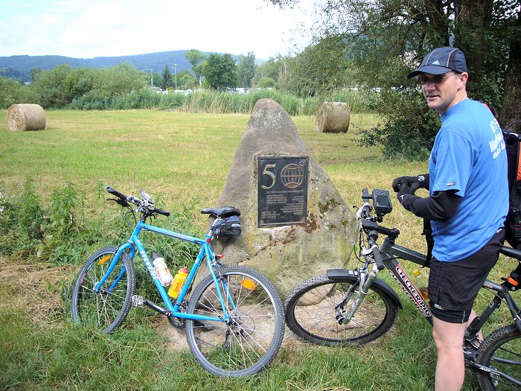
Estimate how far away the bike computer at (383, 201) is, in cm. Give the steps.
Edge pixels: (382, 189), (382, 215)
True span ≈ 17.7 cm
Span in pixels = 215 − 189 = 26 px
Focal length ≈ 460 px
Depth = focal length × true span / span in pixels = 460 × 17.7 / 26 = 313.2 cm
